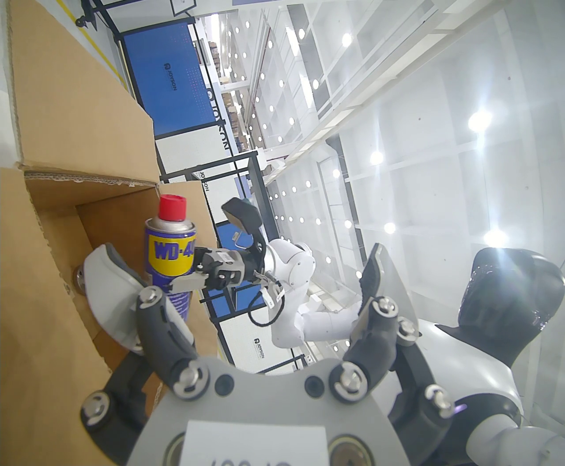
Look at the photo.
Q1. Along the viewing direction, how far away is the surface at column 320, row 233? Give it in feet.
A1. It's roughly 25.1 feet from the lens.

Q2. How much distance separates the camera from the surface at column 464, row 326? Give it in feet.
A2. About 1.5 feet from the camera.

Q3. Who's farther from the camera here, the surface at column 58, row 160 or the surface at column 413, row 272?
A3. I'd go with the surface at column 413, row 272.

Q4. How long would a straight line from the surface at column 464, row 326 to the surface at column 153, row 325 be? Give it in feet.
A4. Straight line: 2.1 feet.

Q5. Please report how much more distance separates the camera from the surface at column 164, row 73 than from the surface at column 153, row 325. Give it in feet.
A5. Estimated 8.6 feet.

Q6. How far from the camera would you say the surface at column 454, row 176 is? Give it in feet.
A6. Depth: 12.6 feet.

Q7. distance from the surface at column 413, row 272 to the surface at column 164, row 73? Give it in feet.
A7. About 20.5 feet apart.

